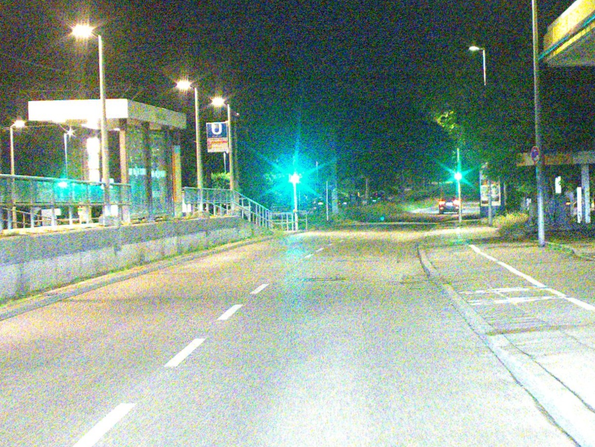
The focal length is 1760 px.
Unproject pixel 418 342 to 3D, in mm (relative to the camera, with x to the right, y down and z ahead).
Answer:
(1279, 1244, 18622)

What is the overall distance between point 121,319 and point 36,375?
23.9 ft

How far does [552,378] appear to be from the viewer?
13.3m

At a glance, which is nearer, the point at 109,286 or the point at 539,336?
the point at 539,336

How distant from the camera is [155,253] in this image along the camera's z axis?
3964 cm

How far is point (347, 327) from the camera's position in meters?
20.9

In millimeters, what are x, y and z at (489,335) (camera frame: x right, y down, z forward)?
(2052, 1188, 18755)

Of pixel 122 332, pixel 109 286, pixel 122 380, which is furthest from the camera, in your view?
pixel 109 286

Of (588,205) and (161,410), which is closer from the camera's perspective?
(161,410)

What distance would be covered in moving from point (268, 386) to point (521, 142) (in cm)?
4880

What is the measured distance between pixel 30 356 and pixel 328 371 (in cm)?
388

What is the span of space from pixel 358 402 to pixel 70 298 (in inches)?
578

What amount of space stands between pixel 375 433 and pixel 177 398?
8.80 ft

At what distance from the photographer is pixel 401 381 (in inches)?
572

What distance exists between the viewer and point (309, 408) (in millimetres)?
12666

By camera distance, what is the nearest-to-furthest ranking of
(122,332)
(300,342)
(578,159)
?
(300,342)
(122,332)
(578,159)

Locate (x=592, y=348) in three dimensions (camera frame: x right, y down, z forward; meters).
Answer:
(2.64, 1.11, 15.69)

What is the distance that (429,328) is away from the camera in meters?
20.4

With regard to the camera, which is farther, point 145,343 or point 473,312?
point 473,312

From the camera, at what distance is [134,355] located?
58.0ft

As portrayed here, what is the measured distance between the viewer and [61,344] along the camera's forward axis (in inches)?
765

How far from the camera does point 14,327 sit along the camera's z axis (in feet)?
72.7

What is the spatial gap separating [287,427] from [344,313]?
11850mm
